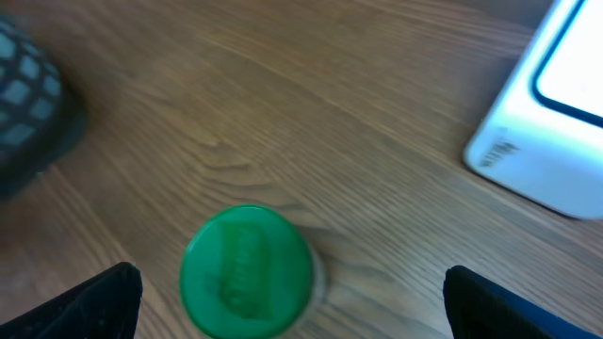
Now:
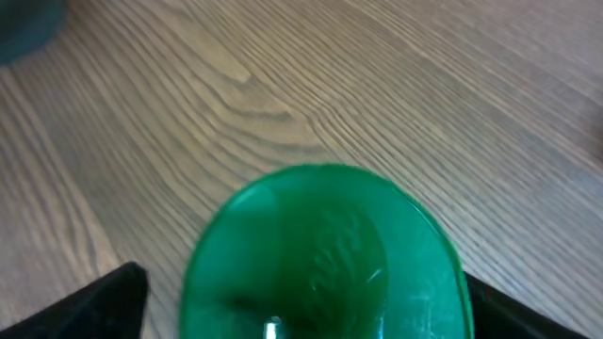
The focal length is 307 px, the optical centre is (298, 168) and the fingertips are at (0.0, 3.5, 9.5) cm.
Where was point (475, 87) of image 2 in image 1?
[371, 122]
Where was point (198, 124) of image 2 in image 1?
[188, 182]
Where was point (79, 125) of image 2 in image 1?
[110, 197]
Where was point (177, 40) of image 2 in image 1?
[167, 123]
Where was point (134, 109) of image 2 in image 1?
[144, 178]
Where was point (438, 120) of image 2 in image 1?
[348, 150]
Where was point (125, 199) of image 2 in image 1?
[149, 242]
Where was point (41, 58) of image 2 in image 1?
[76, 154]
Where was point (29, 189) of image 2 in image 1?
[84, 246]
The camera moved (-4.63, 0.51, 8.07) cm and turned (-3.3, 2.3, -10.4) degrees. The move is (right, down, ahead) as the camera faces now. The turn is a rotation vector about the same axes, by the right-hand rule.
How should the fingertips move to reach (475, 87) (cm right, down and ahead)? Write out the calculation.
Match in image 1: (371, 122)
Lens distortion: small
Without the rotation = (371, 122) rotated by (3.3, -2.3, 10.4) degrees = (367, 117)
Parallax in x = 367 − 475 = -108 px
Pixels from centre = 367 − 298 = 69 px
Depth = (focal length × move right − pixels from centre × move ahead) / parallax = (307 × (-4.63) − 69 × 8.07) / (-108) = (-1421.41 − 556.83) / (-108) = -1978.24 / (-108) = 18.3 cm
Right of the camera ≈ 10.7 cm
Down from the camera ≈ -4.9 cm
Offset = (right, down, depth) − fingertips = (10.7, -4.9, 18.3) − (0.0, 3.5, 9.5) = (10.7, -8.4, 8.8) cm
Between the fingers? no
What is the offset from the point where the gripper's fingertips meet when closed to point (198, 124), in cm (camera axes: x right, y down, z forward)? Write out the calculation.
Match in image 1: (188, 182)
Lens distortion: small
Without the rotation = (188, 182) rotated by (3.3, -2.3, 10.4) degrees = (175, 143)
Parallax in x = 175 − 198 = -23 px
Pixels from centre = 175 − 298 = -123 px
Depth = (focal length × move right − pixels from centre × move ahead) / parallax = (307 × (-4.63) − (-123) × 8.07) / (-23) = (-1421.41 − (-992.61)) / (-23) = -428.8 / (-23) = 18.6 cm
Right of the camera = (x − centre x) × depth / focal length = (198 − 298) × 18.6 / 307 = -6.1 cm
Down from the camera = (y − centre y) × depth / focal length = (124 − 168) × 18.6 / 307 = -2.7 cm
Offset = (right, down, depth) − fingertips = (-6.1, -2.7, 18.6) − (0.0, 3.5, 9.5) = (-6.1, -6.2, 9.1) cm
Between the fingers? no
